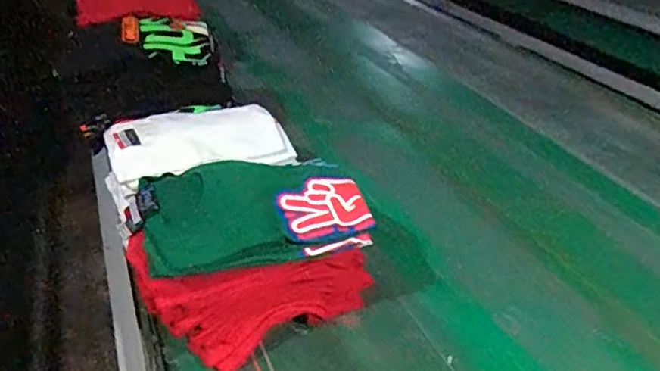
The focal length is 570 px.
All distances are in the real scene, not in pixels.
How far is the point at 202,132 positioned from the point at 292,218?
13.06 inches

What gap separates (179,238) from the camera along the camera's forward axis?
73.3cm

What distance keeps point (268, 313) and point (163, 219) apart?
7.50 inches

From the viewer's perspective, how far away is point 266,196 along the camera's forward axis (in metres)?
0.77

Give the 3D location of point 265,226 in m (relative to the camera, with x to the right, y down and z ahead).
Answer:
(-0.084, 0.053, 0.744)

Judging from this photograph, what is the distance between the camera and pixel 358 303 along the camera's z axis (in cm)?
83.8

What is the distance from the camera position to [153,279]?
2.315 ft

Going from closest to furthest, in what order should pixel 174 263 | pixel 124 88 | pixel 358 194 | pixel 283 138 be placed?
1. pixel 174 263
2. pixel 358 194
3. pixel 283 138
4. pixel 124 88

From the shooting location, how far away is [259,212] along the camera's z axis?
75.6 cm

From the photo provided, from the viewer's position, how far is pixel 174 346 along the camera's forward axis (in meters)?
0.76

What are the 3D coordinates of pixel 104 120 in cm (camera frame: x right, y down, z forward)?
(-44.2, -12.7, 112.2)

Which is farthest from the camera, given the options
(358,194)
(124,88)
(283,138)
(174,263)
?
(124,88)

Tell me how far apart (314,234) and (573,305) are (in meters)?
0.42

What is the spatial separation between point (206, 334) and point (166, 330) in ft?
0.17

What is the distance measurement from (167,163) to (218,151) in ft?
0.29

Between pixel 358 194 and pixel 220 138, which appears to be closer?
pixel 358 194

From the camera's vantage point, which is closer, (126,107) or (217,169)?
(217,169)

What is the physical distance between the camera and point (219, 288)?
751 mm

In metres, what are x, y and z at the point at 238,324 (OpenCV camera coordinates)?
(-0.124, 0.188, 0.775)

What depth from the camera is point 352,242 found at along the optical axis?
0.75m

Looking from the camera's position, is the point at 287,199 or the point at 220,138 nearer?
the point at 287,199

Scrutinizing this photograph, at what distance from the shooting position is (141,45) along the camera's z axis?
1.10 metres

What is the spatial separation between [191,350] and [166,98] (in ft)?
2.19
